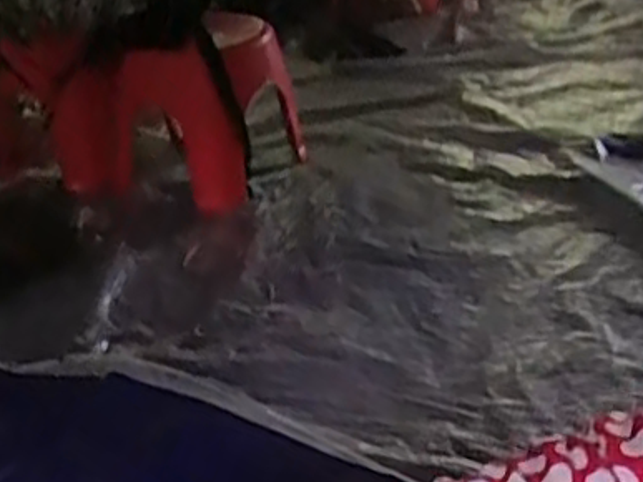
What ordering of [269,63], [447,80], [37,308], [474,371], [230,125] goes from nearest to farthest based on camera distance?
[474,371] < [37,308] < [230,125] < [269,63] < [447,80]

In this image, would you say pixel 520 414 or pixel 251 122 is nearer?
pixel 520 414

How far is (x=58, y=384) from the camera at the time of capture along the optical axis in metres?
1.280

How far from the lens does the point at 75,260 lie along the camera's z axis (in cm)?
157.4

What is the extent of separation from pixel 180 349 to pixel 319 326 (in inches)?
8.38

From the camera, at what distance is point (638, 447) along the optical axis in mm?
275

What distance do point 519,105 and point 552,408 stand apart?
128.3 centimetres

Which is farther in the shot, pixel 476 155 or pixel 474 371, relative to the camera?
pixel 476 155

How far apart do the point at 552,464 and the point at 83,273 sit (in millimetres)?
1342

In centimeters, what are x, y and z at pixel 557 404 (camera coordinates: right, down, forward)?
(29.1, 20.2, 116.3)

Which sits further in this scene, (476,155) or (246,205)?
(476,155)

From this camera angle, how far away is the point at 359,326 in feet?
4.650

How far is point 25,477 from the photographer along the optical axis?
112.3 cm

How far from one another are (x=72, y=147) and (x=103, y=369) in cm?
71.0

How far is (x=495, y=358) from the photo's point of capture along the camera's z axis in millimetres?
1309

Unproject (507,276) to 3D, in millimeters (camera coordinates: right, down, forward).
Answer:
(301, 58, 1522)

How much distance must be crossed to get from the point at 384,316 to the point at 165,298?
0.352 meters

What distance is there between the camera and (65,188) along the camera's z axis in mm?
1938

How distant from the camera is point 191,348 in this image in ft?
4.370

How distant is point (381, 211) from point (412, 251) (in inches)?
5.43

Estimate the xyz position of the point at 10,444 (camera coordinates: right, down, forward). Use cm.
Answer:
(-39.3, 25.8, 119.6)

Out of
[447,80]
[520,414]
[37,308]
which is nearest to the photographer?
[520,414]

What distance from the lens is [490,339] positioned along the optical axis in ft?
4.436
